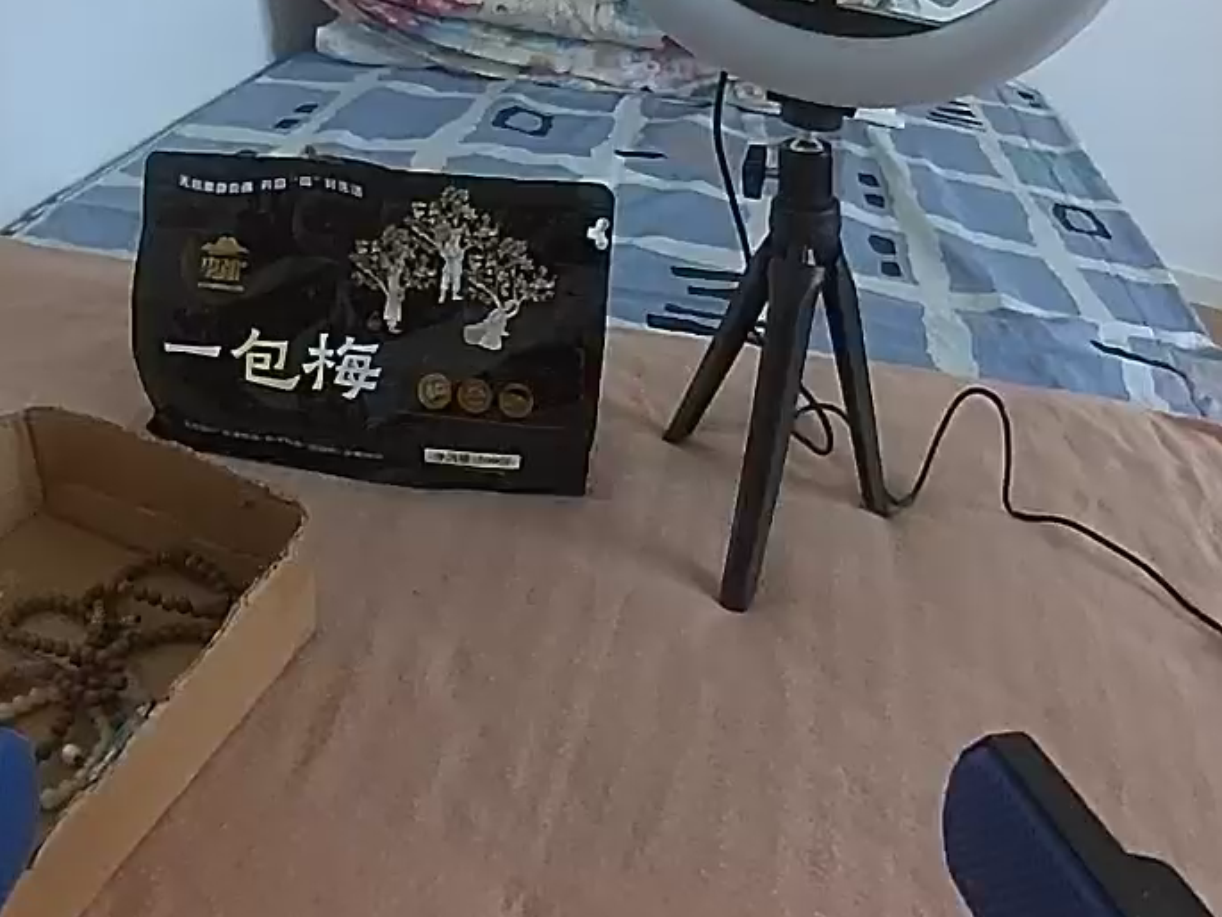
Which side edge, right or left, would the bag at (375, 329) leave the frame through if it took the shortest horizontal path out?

left

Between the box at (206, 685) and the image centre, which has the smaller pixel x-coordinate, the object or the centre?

the object

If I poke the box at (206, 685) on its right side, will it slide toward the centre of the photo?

no

